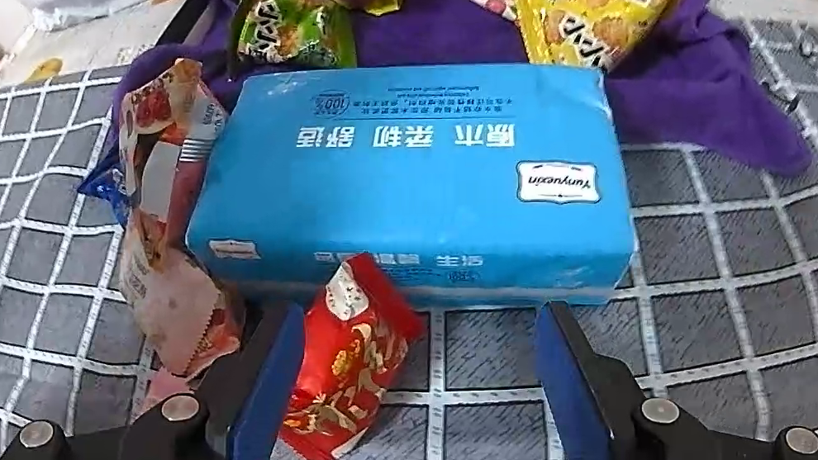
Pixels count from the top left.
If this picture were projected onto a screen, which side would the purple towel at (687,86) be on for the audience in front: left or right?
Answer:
right
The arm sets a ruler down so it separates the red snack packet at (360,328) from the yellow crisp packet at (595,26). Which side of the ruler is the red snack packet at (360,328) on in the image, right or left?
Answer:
left
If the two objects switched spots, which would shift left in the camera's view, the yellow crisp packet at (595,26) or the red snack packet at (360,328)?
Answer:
the yellow crisp packet
